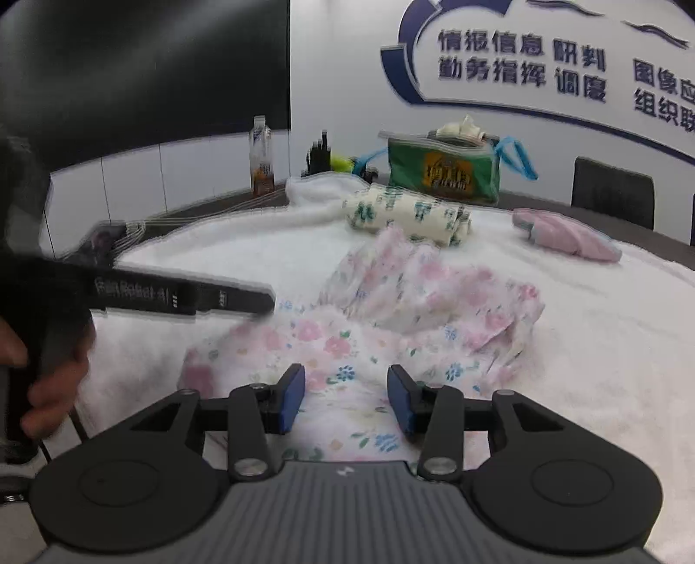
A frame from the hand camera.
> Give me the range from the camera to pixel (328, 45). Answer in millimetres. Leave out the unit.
2352
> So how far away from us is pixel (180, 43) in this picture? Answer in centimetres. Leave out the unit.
136.7
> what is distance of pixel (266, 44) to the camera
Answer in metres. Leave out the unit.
1.900
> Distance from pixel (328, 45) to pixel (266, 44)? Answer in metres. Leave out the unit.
0.741
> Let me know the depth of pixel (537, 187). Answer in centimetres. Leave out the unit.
208.2
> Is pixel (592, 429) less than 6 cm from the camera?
no
